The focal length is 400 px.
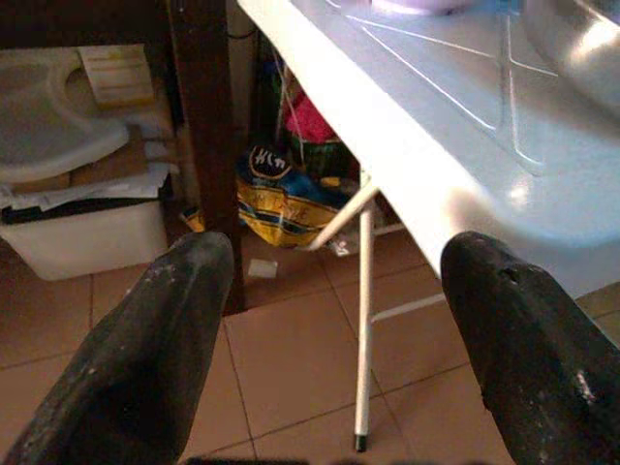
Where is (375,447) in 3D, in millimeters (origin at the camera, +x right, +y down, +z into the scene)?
(119, 399, 735)

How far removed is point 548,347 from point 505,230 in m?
0.07

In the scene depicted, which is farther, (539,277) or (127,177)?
(127,177)

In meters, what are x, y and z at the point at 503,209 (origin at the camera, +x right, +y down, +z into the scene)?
(0.062, -0.008, 0.126)

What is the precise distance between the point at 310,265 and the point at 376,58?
2.634ft

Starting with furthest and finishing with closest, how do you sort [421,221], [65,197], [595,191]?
[65,197] → [421,221] → [595,191]

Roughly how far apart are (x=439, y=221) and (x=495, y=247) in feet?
0.21

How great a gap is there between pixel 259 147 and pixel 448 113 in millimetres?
791

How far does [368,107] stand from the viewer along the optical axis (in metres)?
0.19

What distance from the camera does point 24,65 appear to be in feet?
3.07

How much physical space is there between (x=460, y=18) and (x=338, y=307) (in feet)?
2.39

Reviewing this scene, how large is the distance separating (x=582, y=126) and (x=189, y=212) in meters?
0.89

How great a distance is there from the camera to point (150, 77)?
0.88m

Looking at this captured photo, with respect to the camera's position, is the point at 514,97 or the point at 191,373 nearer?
the point at 191,373

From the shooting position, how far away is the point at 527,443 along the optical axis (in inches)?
2.56

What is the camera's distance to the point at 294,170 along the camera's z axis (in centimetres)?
89.7

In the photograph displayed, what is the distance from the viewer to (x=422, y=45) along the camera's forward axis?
22.7cm

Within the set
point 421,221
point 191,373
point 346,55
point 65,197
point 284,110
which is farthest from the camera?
point 284,110

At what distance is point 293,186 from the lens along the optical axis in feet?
2.89

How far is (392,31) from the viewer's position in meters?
0.24

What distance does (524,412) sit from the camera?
65mm

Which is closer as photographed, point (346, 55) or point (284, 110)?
point (346, 55)

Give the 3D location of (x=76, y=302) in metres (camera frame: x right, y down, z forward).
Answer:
(-0.530, 0.154, 0.883)
